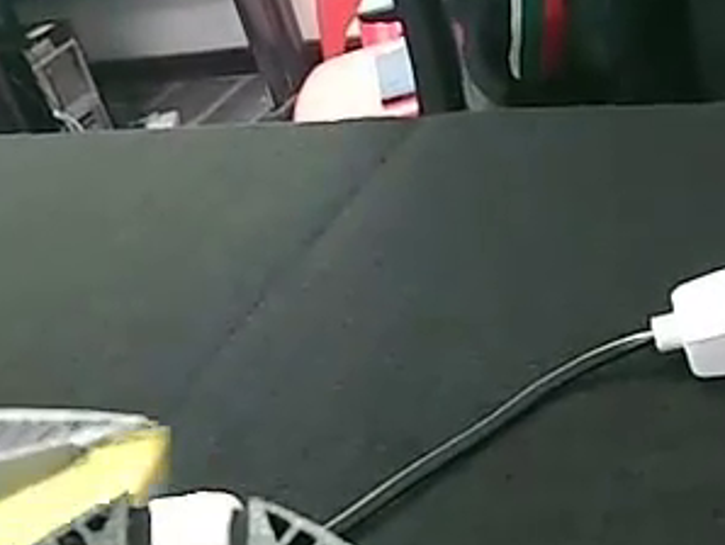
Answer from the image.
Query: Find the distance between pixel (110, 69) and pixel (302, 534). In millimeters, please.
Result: Roughly 2510mm.
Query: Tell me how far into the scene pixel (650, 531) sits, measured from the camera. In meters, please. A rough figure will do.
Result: Maybe 0.28m.
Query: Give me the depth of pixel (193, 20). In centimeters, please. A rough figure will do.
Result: I'd estimate 241cm.
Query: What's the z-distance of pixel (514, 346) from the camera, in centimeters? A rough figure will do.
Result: About 36cm from the camera.
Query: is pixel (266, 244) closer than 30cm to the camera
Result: No.
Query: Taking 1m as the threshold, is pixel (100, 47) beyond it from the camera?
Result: Yes.
